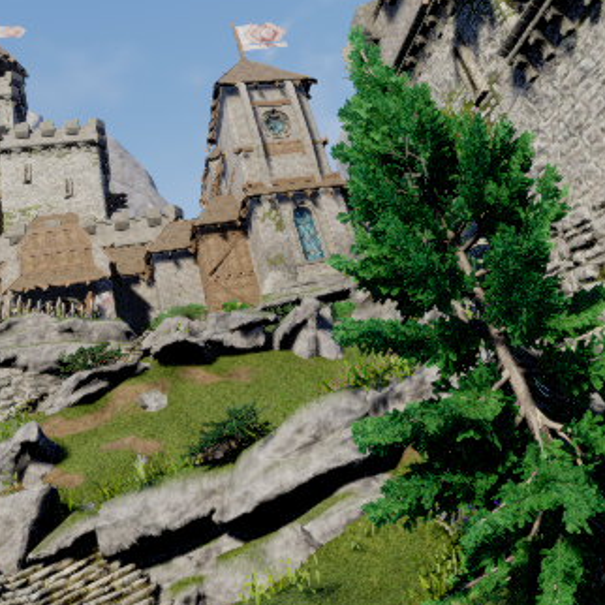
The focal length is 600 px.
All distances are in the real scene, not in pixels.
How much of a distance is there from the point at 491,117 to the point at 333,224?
19.4 m

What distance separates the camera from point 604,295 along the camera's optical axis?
7.58m

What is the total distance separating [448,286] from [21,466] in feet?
52.5

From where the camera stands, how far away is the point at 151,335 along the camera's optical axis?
25.1m

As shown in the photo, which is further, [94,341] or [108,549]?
[94,341]

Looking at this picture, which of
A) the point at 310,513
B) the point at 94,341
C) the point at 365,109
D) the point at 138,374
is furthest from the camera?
the point at 94,341

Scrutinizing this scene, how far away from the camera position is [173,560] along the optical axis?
13908 millimetres

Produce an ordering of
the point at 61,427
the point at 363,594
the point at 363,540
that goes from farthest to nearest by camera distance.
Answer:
the point at 61,427
the point at 363,540
the point at 363,594

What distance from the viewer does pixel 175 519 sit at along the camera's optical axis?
13.3 m

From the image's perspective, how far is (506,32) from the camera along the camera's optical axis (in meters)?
16.4

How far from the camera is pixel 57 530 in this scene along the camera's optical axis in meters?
15.2

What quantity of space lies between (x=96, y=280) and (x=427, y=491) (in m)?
36.5

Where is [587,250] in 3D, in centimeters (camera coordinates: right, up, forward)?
(711, 138, 1487)

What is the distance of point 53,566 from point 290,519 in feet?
19.0

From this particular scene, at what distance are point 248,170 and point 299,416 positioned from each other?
27661 millimetres

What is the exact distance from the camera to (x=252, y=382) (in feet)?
75.6

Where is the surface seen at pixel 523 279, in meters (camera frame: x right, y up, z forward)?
(2.13, 0.26, 5.79)

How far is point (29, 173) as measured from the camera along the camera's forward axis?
2452 inches

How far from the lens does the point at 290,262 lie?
3560 centimetres

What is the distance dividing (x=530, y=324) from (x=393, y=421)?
172 cm

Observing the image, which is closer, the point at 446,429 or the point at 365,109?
the point at 446,429

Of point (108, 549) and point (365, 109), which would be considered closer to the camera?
point (365, 109)

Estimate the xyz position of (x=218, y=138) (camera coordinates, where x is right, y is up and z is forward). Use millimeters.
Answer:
(-6214, 12455, 43521)
